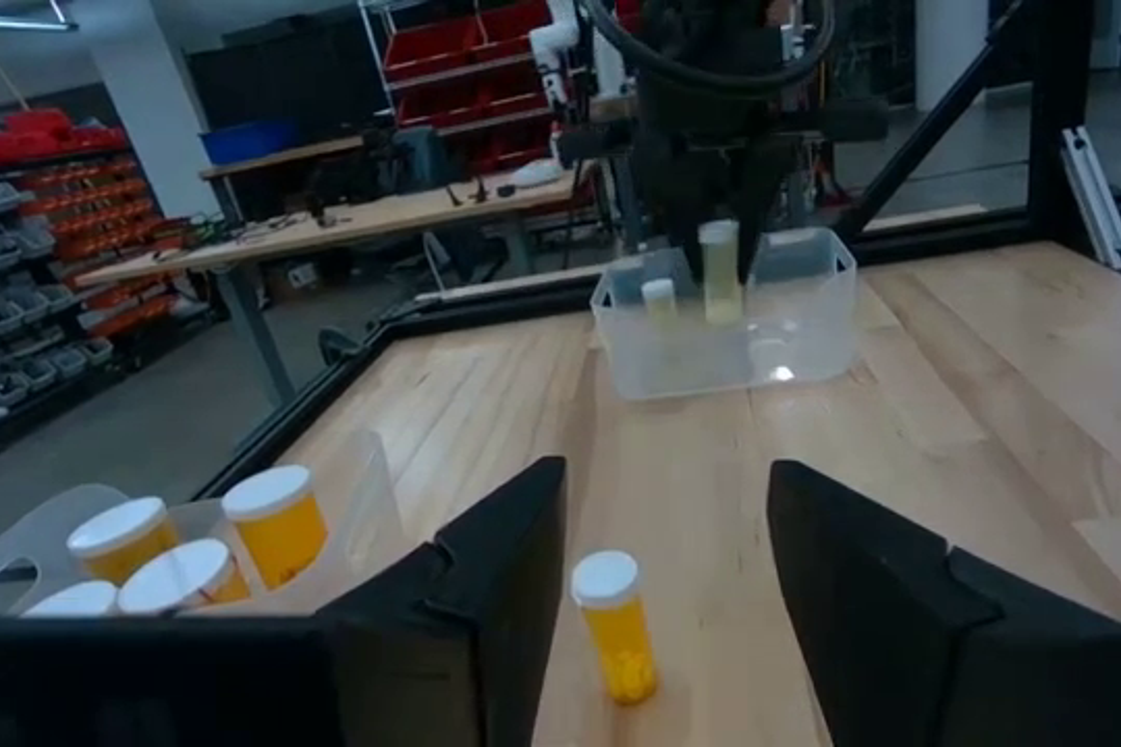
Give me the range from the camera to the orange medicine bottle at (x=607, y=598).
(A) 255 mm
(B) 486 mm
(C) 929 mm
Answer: A
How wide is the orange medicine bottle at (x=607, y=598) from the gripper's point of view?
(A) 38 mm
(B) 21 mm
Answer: B
